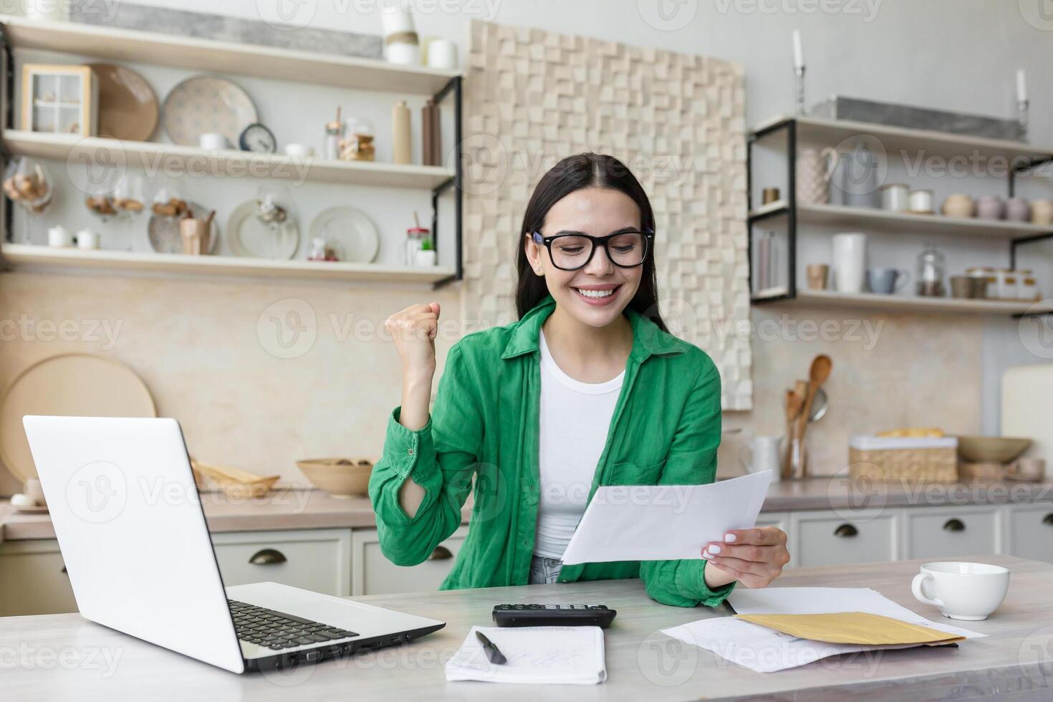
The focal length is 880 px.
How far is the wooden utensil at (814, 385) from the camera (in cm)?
348.0
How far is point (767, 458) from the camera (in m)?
3.205
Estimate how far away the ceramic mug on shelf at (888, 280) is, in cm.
338.9
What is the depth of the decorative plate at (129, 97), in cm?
269.1
